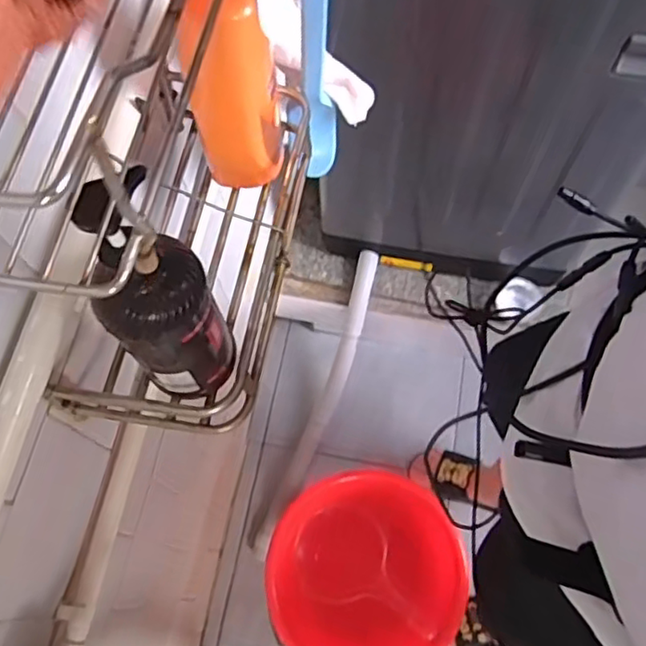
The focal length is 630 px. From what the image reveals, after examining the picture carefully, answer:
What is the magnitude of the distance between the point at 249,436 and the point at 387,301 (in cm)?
39.6

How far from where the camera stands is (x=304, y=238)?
1.303 meters

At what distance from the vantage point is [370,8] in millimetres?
883

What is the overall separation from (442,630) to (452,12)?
0.899 meters

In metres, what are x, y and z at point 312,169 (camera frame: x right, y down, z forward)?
(-0.011, -0.163, 0.665)

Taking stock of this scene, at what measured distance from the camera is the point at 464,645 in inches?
43.67

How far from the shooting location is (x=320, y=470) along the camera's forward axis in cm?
128.2

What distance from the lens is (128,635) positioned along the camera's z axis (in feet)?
2.593

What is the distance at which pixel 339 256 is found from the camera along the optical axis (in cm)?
129.3

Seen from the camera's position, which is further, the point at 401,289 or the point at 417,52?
the point at 401,289

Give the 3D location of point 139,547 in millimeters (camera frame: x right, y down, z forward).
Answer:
(-242, 295, 821)

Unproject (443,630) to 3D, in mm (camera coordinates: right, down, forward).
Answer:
(181, 461, 938)

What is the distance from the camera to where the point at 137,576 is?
807 mm

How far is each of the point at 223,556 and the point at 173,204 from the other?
2.916 feet

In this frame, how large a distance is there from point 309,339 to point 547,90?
2.218 ft

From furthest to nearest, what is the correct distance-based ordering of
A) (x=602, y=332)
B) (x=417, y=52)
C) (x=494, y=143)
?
(x=494, y=143) → (x=417, y=52) → (x=602, y=332)

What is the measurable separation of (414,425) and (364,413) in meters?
0.107

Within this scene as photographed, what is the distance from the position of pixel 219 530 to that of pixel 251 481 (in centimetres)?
11.2

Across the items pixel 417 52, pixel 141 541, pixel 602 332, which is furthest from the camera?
pixel 417 52

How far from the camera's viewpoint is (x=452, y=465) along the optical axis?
4.056 ft

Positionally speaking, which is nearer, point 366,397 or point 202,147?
point 202,147

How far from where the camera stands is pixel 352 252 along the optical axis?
1.282m

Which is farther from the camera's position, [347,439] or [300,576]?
[347,439]
